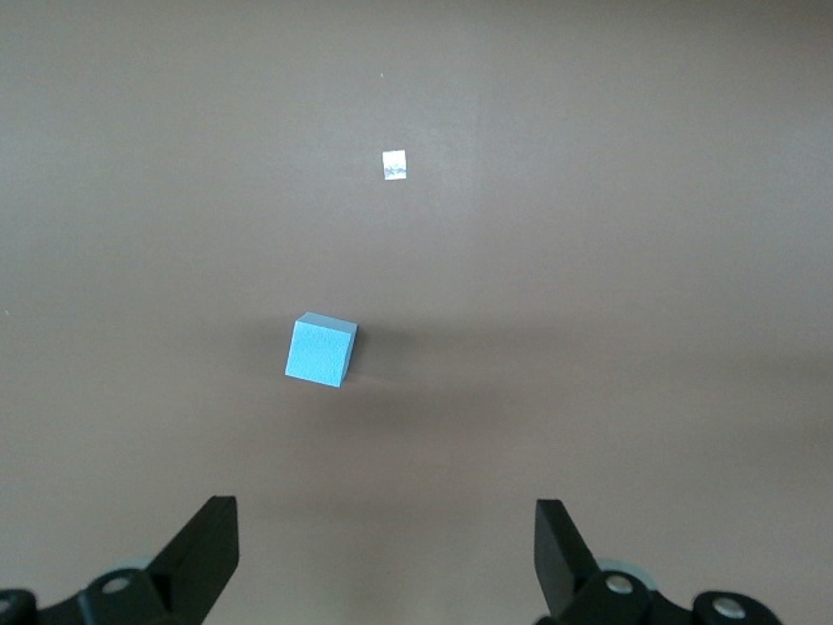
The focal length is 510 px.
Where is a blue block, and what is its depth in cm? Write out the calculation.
Position in the image: (322, 339)
Edge pixels: (291, 342), (349, 356)
Apparent size = √((349 − 291)² + (356 − 342)²) = 60 px
Physical size ≈ 6.3 cm
Depth = focal length × physical size / apparent size = 510 × 6.3 / 60 = 53.5 cm
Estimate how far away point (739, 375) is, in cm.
60.5
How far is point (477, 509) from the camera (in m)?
0.633
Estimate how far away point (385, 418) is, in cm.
60.9
